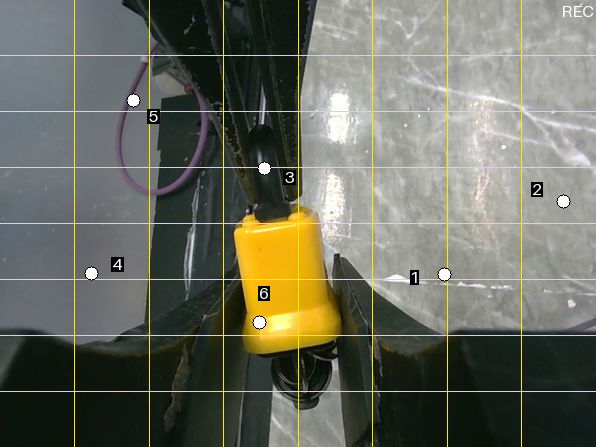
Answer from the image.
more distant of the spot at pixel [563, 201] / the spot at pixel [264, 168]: spot at pixel [563, 201]
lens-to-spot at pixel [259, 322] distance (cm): 10.2
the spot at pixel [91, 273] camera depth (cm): 45.7
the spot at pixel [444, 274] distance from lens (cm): 33.4
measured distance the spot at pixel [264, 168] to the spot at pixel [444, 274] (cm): 27.3
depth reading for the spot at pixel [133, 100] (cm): 47.0
